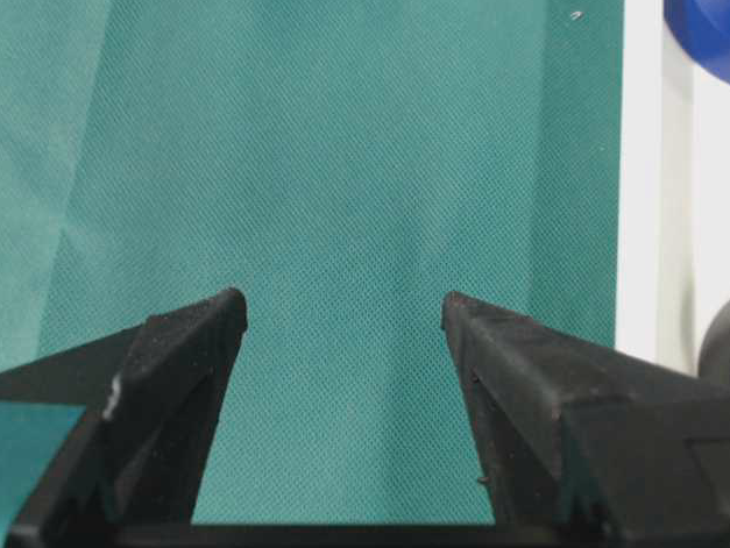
**Looking at this photo, what's the depth of the spot at pixel [233, 346]?
[1] 148.2 centimeters [2] 32.3 centimeters [3] 15.1 centimeters [4] 69.2 centimeters**
[3]

**Looking at this photo, what's the depth of the spot at pixel [415, 415]?
[1] 13.3 centimeters [2] 22.8 centimeters [3] 38.9 centimeters [4] 66.6 centimeters**
[2]

**Looking at this photo, what's the depth of the spot at pixel [383, 57]?
[1] 16.8 centimeters [2] 37.6 centimeters [3] 11.2 centimeters [4] 25.1 centimeters**
[4]

